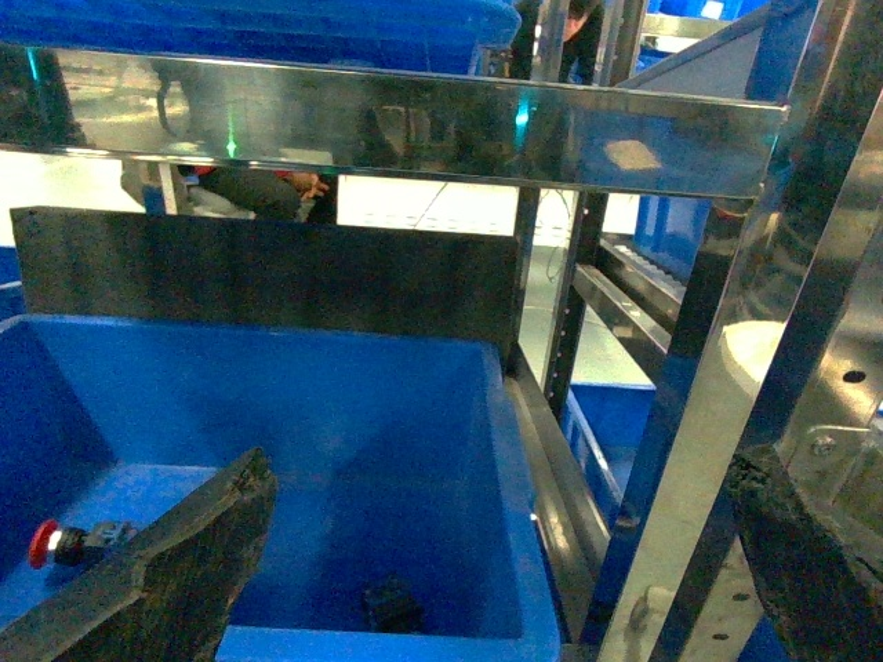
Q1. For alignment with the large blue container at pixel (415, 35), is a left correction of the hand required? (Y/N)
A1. Y.

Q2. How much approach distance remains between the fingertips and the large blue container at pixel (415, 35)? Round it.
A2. 8 inches.

